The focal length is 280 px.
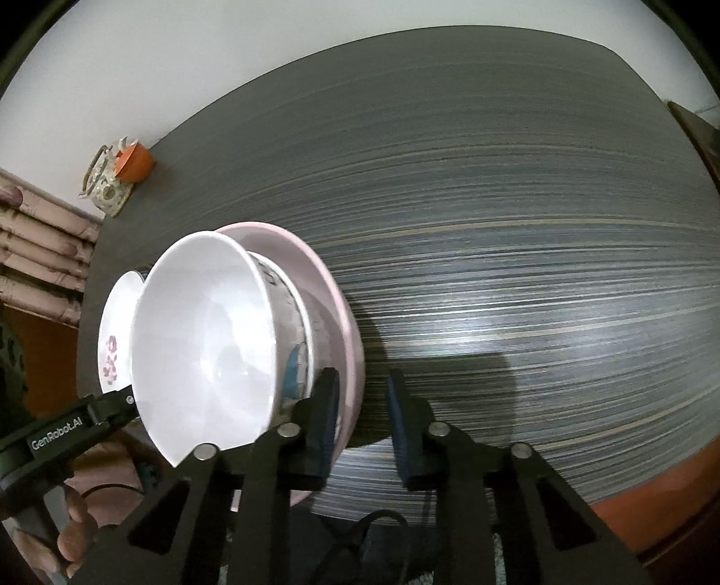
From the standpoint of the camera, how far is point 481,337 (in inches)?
6.55

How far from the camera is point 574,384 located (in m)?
0.139

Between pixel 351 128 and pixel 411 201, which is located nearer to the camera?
pixel 411 201

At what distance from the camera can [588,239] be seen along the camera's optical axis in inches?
5.97

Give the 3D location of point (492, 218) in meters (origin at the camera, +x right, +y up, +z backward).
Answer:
(0.097, 0.065, -0.179)

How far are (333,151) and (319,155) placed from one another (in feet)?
0.050

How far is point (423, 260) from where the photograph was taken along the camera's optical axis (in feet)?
0.620

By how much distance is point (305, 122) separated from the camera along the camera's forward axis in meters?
0.263

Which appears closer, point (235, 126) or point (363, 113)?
point (363, 113)

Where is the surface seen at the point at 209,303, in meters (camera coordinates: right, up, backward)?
(-0.089, 0.002, -0.148)

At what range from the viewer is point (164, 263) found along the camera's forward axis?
0.123 m

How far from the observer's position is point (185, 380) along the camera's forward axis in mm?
144

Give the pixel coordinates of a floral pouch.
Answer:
(106, 185)

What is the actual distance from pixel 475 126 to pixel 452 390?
0.737 feet

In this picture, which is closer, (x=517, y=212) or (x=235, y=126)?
(x=517, y=212)

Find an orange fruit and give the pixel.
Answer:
(135, 162)

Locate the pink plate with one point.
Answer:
[333,287]

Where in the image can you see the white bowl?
[202,332]

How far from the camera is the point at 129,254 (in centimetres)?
34.5

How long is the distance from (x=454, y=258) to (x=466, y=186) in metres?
0.063

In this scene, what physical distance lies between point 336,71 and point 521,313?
372mm
